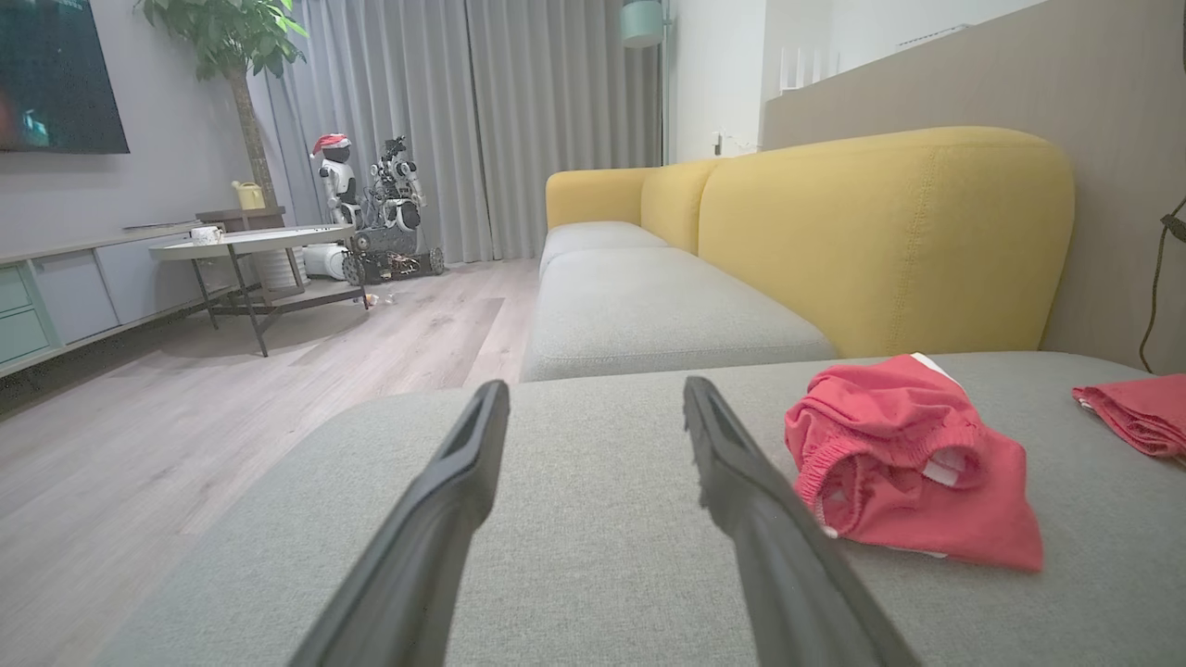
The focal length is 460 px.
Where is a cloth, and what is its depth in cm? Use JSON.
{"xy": [912, 473], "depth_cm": 29.6}
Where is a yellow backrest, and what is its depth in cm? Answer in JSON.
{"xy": [895, 230], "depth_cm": 71.0}
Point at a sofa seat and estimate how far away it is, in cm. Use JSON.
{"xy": [644, 311], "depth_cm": 89.0}
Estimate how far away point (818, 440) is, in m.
0.302
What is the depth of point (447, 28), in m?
3.249
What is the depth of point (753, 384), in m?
0.528
